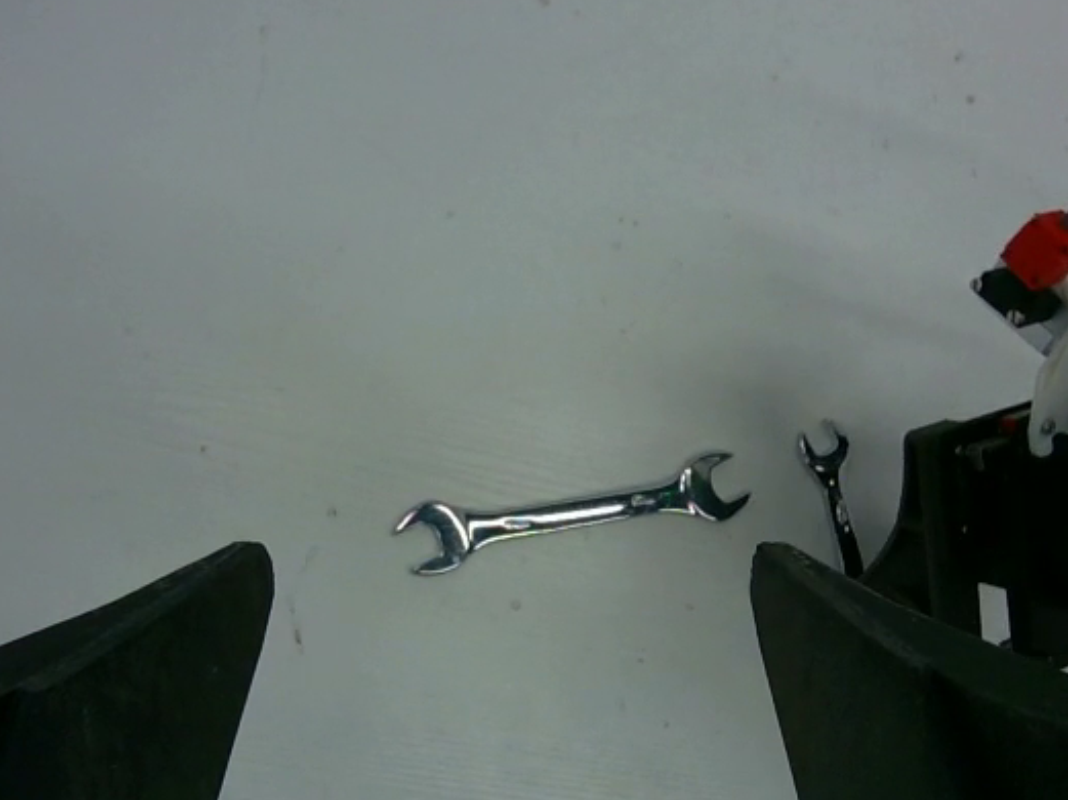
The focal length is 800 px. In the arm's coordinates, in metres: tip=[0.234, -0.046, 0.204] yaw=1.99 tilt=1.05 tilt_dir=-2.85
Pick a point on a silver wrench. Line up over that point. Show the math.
Silver wrench: at (464, 532)
Going straight down, the gripper lands at: (426, 580)
Offset right in the image ≈ 0.016 m
Offset up in the image ≈ 0.021 m
Image right, in the arm's axes = (cos(yaw), sin(yaw)) = (cos(1.99), sin(1.99)) = (-0.407, 0.913)
Image up, in the arm's axes = (-sin(yaw), cos(yaw)) = (-0.913, -0.407)
Move = offset right * image right + offset up * image up = 0.016 * (-0.407, 0.913) + 0.021 * (-0.913, -0.407) = (-0.026, 0.006) m
Target = tip + move = (0.234, -0.046) + (-0.026, 0.006) = (0.208, -0.040) m
Length of the move = sqrt((-0.026)^2 + 0.006^2) = 0.027 m
Already lined up (within 0.02 m)? 0.027 >= 0.02, so no
